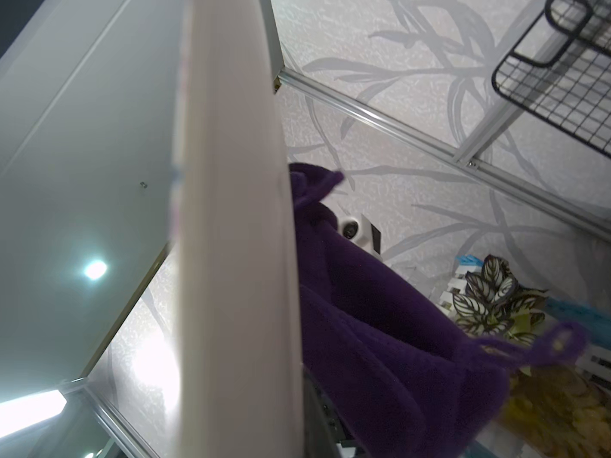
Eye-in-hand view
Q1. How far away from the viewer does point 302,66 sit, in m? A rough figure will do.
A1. 0.82 m

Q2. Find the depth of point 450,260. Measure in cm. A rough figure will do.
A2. 75 cm

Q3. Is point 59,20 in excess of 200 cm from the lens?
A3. No

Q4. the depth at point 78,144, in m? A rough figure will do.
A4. 1.47 m

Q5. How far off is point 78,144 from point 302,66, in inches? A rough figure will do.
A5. 55 in

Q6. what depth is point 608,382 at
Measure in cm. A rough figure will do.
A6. 55 cm

